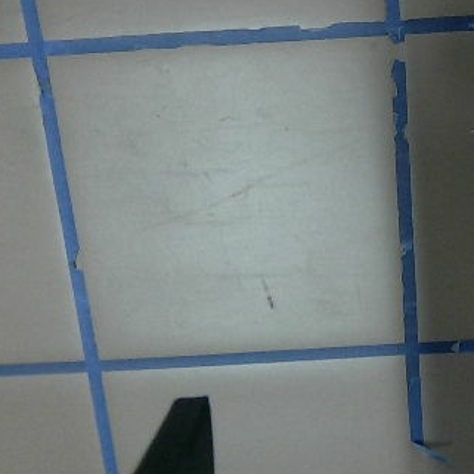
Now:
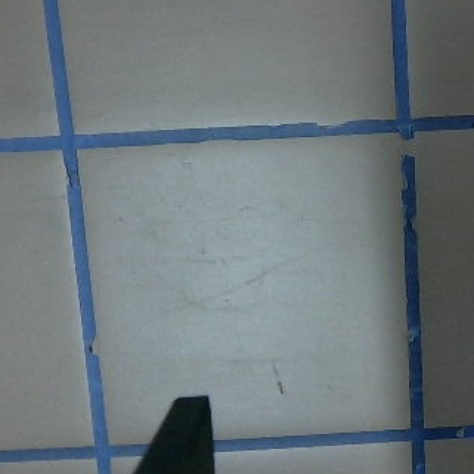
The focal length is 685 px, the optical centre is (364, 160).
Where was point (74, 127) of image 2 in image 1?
[43, 33]
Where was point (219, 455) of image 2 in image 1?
[210, 370]
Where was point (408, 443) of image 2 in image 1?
[402, 357]
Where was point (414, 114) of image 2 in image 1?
[404, 15]
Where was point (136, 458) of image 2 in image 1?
[127, 373]
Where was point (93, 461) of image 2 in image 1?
[85, 375]
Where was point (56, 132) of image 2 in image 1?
[24, 38]
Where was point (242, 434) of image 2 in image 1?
[233, 349]
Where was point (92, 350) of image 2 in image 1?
[76, 266]
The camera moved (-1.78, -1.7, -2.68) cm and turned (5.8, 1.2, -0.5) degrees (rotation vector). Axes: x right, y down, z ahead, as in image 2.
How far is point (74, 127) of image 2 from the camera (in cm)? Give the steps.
Same point in image 1: (43, 33)
Lens distortion: small
Corrected for the turn = (43, 33) rotated by (-5.8, -1.2, 0.5) degrees = (31, 100)
Shift in x = 31 - 74 = -43 px
Pixels from centre = 31 - 364 = -333 px
Depth = (focal length * move right - pixels from centre * move ahead) / shift = (685 * (-1.78) - (-333) * (-2.68)) / (-43) = (-1219.3 - 892.44) / (-43) = -2111.74 / (-43) = 49.1 cm
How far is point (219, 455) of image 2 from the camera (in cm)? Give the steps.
Same point in image 1: (210, 370)
Lens distortion: small
Corrected for the turn = (210, 370) rotated by (-5.8, -1.2, 0.5) degrees = (187, 448)
Shift in x = 187 - 219 = -32 px
Pixels from centre = 187 - 364 = -177 px
Depth = (focal length * move right - pixels from centre * move ahead) / shift = (685 * (-1.78) - (-177) * (-2.68)) / (-32) = (-1219.3 - 474.36) / (-32) = -1693.66 / (-32) = 52.9 cm
